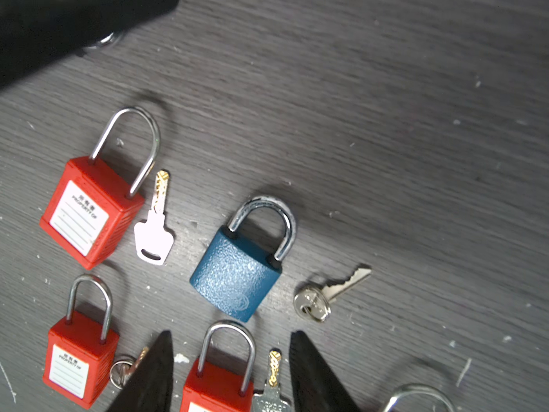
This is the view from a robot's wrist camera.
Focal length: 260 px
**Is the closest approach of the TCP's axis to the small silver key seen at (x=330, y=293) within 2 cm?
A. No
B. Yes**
A

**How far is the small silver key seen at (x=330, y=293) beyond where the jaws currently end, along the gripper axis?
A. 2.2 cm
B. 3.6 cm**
B

